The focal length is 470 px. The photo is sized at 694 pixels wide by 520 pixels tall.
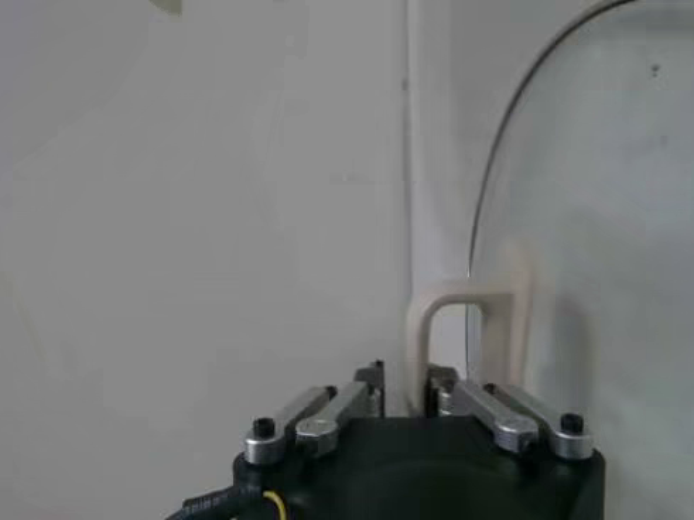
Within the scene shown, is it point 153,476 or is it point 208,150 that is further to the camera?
point 153,476

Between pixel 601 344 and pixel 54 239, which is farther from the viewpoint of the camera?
pixel 54 239

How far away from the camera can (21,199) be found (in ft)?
1.789

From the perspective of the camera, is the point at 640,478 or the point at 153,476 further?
the point at 153,476

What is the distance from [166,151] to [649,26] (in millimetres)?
502

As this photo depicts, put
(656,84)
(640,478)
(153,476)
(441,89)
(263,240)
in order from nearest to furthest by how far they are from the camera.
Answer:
(656,84), (640,478), (441,89), (263,240), (153,476)

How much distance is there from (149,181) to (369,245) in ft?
0.881

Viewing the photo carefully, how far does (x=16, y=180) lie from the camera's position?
0.539 metres

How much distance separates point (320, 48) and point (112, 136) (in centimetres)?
25.1

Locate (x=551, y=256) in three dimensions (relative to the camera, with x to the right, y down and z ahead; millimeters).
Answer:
(101, -2, 222)

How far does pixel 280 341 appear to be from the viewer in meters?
0.617

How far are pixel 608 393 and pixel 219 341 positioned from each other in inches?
20.03

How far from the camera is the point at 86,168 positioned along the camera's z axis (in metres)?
0.541

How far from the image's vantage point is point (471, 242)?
341mm

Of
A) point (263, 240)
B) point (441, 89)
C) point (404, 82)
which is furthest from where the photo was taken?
point (263, 240)

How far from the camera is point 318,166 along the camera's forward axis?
1.830ft

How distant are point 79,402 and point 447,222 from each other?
52.9 cm

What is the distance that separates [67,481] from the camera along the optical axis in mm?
650

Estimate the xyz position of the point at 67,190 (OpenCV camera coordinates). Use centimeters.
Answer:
(-31.6, -7.9, 54.6)

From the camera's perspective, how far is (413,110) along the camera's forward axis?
51.6 centimetres

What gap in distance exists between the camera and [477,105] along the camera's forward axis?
31.6 centimetres

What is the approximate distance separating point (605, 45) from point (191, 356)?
575 millimetres

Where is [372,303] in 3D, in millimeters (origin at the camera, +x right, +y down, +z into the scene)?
(34, 56, 610)
